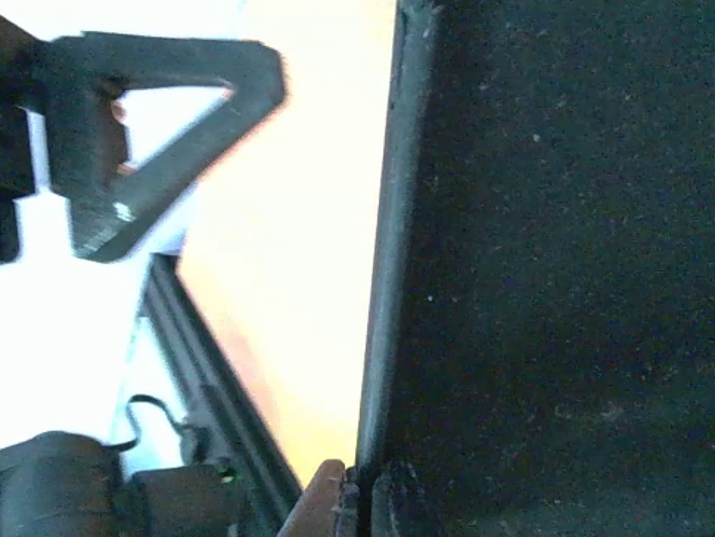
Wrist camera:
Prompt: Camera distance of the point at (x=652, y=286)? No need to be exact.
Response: about 9 cm

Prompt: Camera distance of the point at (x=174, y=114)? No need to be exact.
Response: about 53 cm

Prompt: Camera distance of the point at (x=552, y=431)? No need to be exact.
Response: about 10 cm

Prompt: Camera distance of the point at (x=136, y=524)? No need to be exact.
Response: about 32 cm

